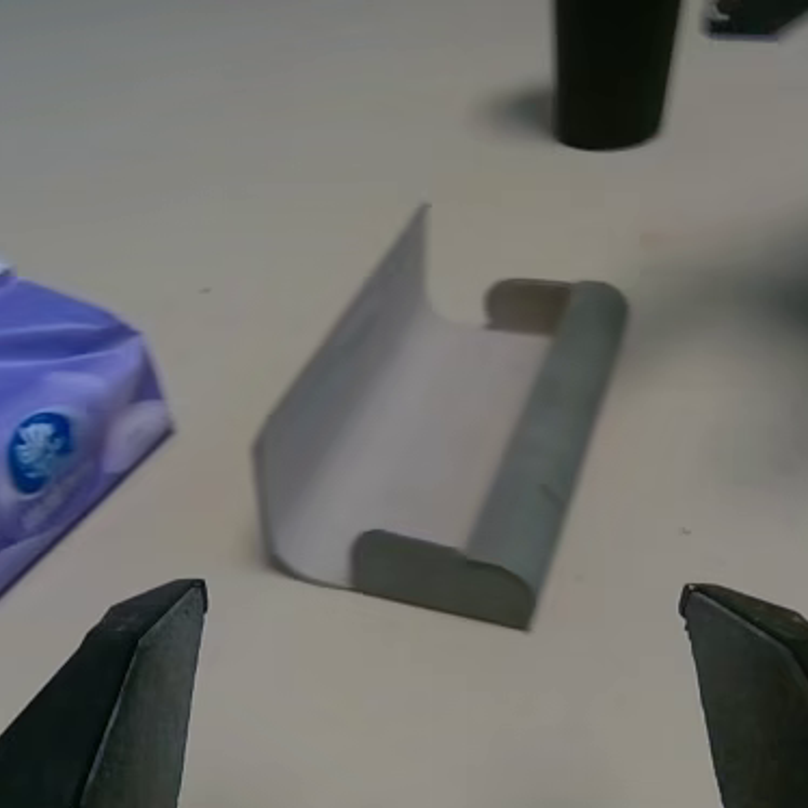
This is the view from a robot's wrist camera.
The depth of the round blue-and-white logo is 26cm.
